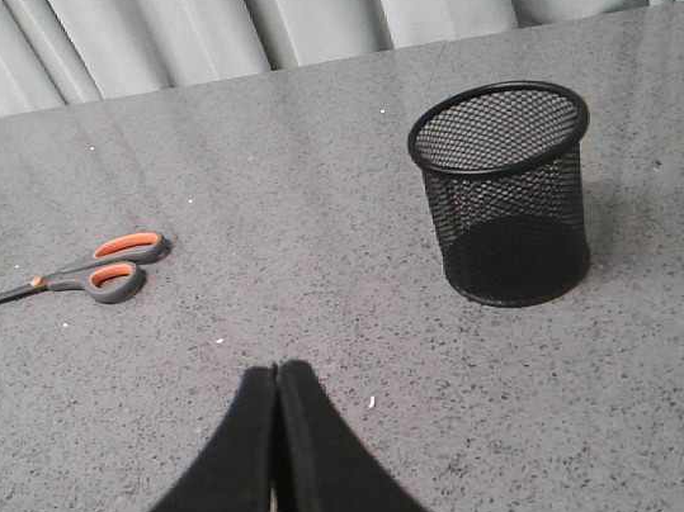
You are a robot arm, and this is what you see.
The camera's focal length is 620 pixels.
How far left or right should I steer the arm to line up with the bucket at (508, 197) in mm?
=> right: 111 millimetres
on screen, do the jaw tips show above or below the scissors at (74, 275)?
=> below
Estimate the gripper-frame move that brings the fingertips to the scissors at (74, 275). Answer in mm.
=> left: 171 millimetres, down: 141 millimetres, forward: 385 millimetres
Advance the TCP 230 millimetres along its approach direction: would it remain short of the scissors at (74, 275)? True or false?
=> true
